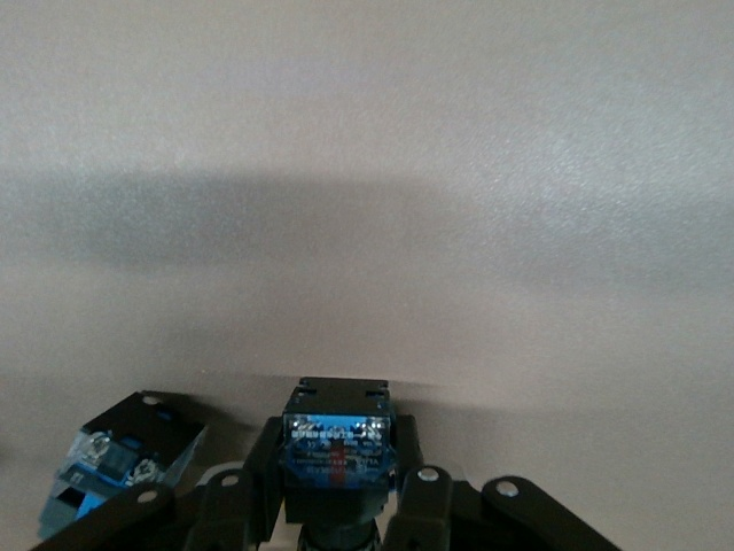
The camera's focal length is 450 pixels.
Q1. Find the distance between the blue relay seen at x=337, y=439 and the camera.
A: 5.3 inches B: 3.7 inches
A1. A

Q2. Tell me the distance from the camera to the spot at x=325, y=35.
A: 5.6 inches B: 9.8 inches C: 3.2 inches D: 1.8 inches
A2. A

Q3. Taking the spot at x=582, y=23 as the closer one, how much farther is the spot at x=643, y=463?
A: 0.9 inches B: 1.5 inches
A3. A

